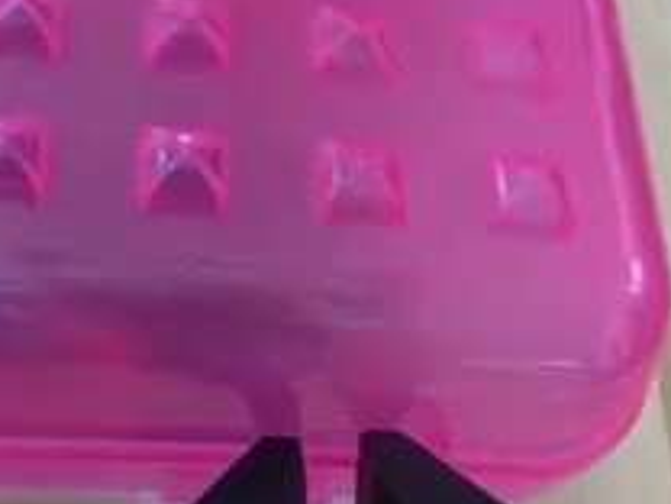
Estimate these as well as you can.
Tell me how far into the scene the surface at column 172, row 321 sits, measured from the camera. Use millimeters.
100 mm

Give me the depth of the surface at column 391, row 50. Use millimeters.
118 mm

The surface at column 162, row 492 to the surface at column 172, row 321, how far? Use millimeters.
22 mm

